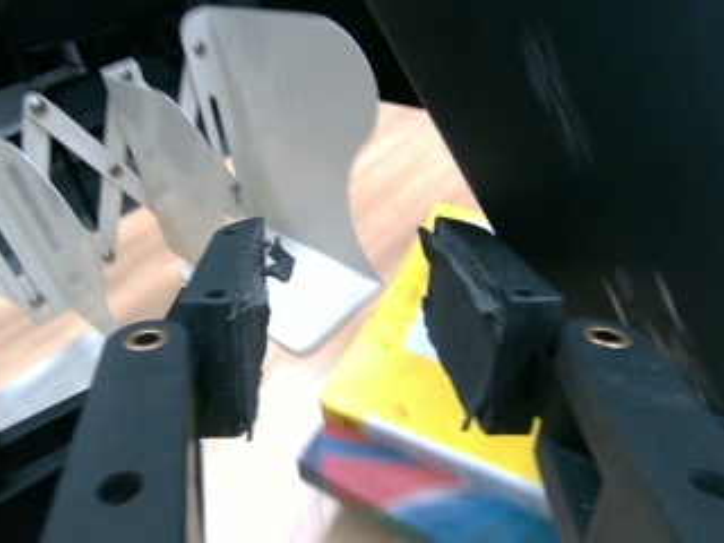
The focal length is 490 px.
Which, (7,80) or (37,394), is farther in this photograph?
(7,80)

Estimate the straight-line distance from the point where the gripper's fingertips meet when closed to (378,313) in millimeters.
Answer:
130

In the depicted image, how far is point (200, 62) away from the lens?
31.9cm

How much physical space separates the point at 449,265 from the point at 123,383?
6.5 centimetres

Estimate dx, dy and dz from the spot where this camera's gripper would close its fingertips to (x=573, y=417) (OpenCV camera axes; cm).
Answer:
(3.2, 1.9, -3.7)

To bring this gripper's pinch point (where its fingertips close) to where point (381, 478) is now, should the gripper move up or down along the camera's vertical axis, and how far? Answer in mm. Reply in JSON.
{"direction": "down", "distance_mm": 81}

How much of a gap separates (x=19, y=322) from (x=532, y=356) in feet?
1.23

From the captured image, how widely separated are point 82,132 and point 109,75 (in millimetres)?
37

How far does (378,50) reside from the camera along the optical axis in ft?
4.24

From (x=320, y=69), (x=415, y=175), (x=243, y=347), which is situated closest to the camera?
(x=243, y=347)

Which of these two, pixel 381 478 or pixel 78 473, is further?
pixel 381 478

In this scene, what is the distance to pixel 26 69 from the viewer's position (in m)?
1.15

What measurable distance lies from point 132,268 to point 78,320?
6.2 cm

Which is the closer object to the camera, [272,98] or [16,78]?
[272,98]

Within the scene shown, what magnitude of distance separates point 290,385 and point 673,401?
245 millimetres

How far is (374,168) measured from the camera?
0.48m

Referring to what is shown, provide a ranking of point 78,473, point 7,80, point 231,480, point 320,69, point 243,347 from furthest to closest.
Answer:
1. point 7,80
2. point 320,69
3. point 231,480
4. point 243,347
5. point 78,473

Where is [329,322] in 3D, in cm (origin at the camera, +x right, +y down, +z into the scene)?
(-2.2, 3.4, 32.5)

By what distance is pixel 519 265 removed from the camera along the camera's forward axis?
9.4 centimetres

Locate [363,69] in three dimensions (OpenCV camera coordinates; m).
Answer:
(0.000, -0.106, 0.259)

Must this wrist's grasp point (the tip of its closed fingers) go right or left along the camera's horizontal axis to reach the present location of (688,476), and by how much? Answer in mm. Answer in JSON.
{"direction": "right", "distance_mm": 35}

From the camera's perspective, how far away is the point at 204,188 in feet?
0.88

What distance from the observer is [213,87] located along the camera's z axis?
1.096 ft

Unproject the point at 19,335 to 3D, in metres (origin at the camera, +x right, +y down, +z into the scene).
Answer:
(-0.244, 0.046, 0.326)

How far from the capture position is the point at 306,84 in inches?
11.46

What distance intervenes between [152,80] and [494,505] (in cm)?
152.4

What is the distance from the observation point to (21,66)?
113.6 centimetres
